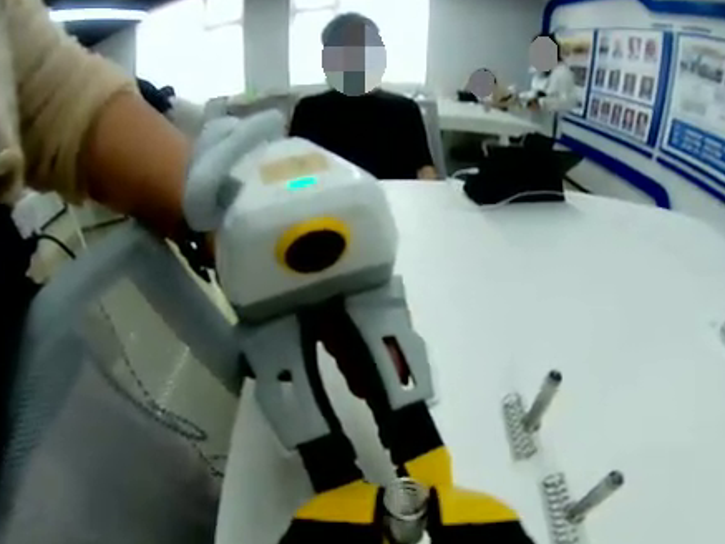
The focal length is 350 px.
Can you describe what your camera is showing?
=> A hand-held grey and white gripper device is being held by someone over a white table with metal pins and springs on it, while other people are in the room behind.
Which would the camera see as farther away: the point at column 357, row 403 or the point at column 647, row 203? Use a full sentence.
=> Checking the point at column 357, row 403 against the point at column 647, row 203, the farther from the camera turns out to be the point at column 647, row 203.
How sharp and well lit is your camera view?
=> The view is brightly lit but somewhat soft, with blur on the left side.
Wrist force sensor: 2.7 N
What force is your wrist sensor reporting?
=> 2.7 N
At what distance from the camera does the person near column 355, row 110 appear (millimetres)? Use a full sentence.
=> The image puts the person near column 355, row 110 at a depth of 1095 mm.
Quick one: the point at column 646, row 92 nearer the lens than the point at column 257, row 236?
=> no
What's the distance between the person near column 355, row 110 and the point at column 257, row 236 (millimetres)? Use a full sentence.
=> The Euclidean distance from the person near column 355, row 110 to the point at column 257, row 236 measures 1119 mm.
